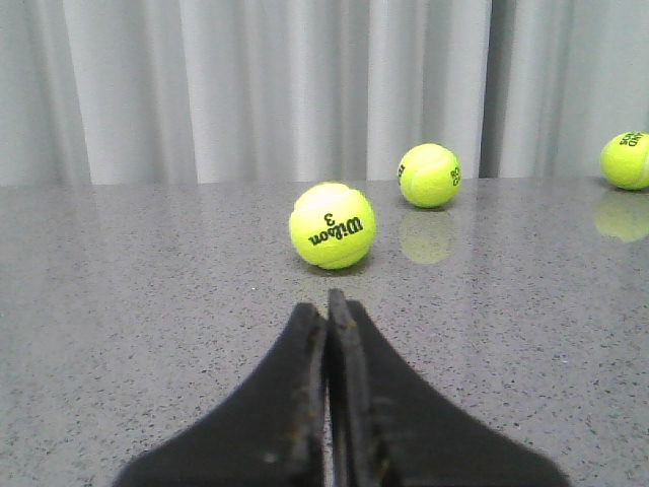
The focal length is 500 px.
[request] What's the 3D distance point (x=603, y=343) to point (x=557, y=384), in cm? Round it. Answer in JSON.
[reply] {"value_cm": 6}
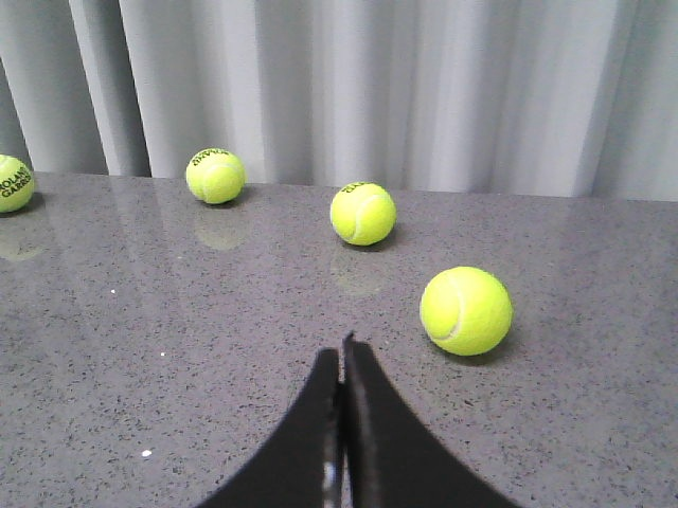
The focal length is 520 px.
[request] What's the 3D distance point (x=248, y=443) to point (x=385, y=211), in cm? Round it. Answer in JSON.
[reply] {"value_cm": 27}
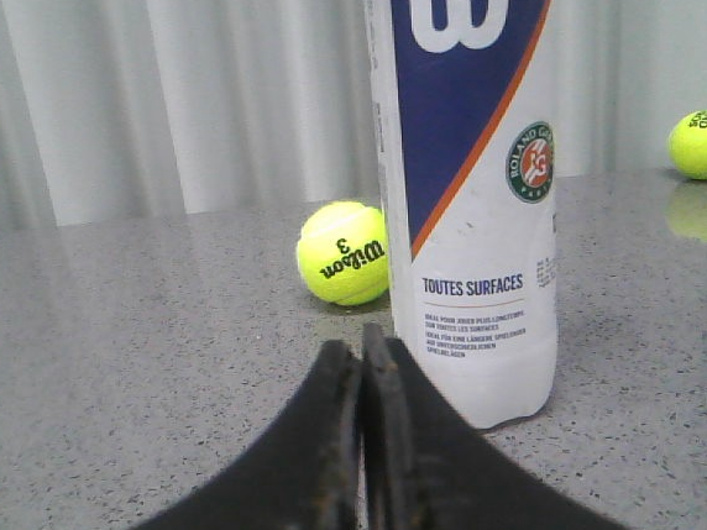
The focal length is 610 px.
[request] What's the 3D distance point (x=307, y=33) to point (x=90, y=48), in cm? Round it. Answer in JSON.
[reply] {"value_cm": 22}
